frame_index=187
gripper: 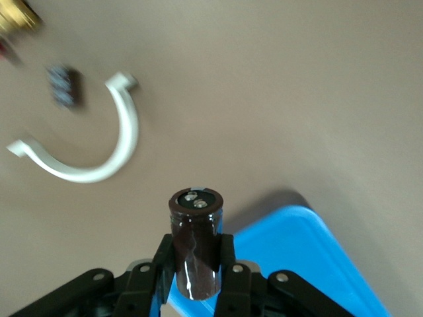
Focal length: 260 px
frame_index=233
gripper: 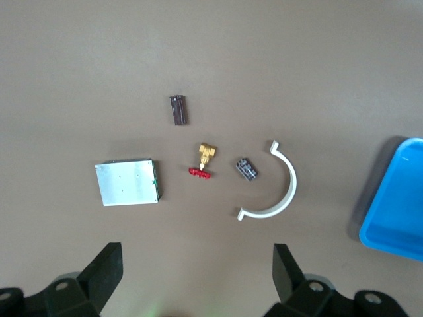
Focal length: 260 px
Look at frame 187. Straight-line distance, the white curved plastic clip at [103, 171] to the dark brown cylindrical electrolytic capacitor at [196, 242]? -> 10.0 inches
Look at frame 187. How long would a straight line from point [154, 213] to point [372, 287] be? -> 13.8 inches
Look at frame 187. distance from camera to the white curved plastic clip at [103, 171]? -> 13.5 inches
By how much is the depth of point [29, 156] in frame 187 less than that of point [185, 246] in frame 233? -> 10.6 inches
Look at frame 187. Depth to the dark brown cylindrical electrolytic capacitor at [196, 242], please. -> 5.3 inches
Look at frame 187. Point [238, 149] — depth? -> 13.3 inches
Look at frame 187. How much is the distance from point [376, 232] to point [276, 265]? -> 5.9 inches
